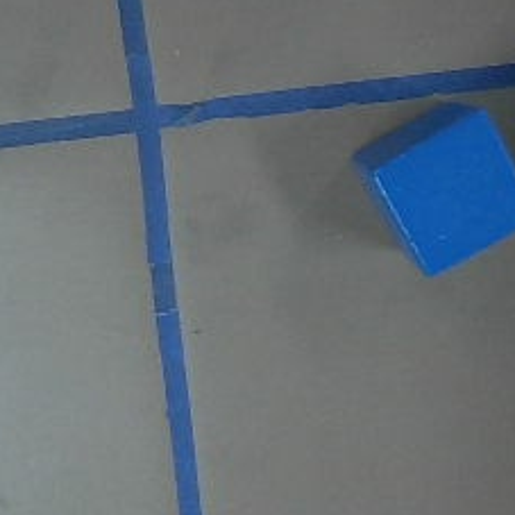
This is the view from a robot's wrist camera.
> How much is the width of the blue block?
around 5.1cm
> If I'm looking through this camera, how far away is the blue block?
around 40.0cm
